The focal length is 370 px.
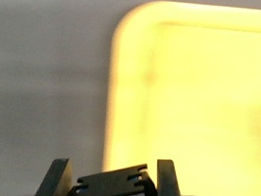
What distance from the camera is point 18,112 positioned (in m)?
0.332

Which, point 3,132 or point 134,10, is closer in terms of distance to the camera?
point 134,10

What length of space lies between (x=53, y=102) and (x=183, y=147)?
0.125m

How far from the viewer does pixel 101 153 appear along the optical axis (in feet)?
1.142

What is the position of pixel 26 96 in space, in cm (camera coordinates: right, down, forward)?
(-9.3, -0.2, 32.6)

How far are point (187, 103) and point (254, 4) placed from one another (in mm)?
101

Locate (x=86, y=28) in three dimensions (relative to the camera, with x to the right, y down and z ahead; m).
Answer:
(-0.037, -0.057, 0.300)

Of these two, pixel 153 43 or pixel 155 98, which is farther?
pixel 155 98

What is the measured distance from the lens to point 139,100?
0.320 meters

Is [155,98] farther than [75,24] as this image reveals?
Yes

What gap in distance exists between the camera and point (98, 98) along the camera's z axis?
0.325m

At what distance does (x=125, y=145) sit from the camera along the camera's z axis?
0.320 metres

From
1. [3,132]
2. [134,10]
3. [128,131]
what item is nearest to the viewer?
[134,10]

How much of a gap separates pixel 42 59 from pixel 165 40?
0.106 m

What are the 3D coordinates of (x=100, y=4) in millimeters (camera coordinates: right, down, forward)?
(-24, -76, 291)

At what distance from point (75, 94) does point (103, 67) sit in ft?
0.117

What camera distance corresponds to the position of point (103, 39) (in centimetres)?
30.3

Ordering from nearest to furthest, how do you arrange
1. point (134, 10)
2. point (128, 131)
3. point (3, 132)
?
point (134, 10), point (128, 131), point (3, 132)

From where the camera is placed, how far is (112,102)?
30.1 cm

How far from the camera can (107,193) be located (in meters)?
0.151

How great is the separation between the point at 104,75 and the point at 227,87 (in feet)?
0.350

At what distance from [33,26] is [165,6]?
0.112m

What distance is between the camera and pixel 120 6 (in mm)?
292
